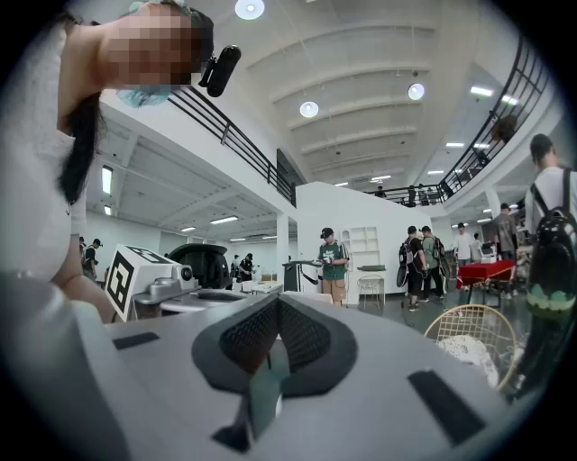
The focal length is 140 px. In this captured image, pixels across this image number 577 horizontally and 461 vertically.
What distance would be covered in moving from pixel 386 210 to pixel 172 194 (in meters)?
5.491

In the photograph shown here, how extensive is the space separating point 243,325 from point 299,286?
2908 millimetres

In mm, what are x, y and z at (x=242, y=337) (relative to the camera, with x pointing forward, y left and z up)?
(67, 24, -63)

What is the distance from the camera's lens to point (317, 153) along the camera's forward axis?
4.952 meters

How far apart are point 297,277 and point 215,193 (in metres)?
2.547

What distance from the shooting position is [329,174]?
224.50 inches

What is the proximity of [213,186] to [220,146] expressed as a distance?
950 millimetres

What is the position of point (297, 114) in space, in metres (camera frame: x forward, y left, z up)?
(3.715, -0.501, 3.865)

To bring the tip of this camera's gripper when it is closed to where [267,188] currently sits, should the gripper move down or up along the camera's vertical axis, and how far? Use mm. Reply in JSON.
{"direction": "up", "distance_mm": 967}

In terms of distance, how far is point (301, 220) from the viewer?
13.352 feet

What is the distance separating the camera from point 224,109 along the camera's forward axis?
211.7 cm

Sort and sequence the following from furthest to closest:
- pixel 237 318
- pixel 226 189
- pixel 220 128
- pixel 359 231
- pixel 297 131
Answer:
1. pixel 297 131
2. pixel 359 231
3. pixel 226 189
4. pixel 220 128
5. pixel 237 318

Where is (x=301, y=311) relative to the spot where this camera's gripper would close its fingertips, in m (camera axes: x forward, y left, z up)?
(-0.026, -0.020, 0.001)

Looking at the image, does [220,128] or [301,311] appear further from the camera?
[220,128]

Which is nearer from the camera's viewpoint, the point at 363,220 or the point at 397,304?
the point at 397,304

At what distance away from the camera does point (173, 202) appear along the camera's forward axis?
293.3 cm

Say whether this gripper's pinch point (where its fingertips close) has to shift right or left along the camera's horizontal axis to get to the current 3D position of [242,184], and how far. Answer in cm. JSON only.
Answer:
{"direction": "left", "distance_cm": 67.8}

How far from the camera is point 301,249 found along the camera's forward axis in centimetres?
388.4

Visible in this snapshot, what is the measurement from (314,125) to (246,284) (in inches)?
215.45

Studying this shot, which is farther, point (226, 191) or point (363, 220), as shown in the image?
point (363, 220)

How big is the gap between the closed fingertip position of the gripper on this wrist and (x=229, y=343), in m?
0.054

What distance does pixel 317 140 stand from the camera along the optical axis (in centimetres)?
456.9

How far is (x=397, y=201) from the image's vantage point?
4.359 m

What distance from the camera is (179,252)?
1.416 feet

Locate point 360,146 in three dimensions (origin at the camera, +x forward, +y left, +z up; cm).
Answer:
(435.6, -302.7, 327.2)

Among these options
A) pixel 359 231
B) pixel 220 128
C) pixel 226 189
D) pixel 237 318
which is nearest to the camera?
pixel 237 318

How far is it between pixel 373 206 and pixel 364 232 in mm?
812
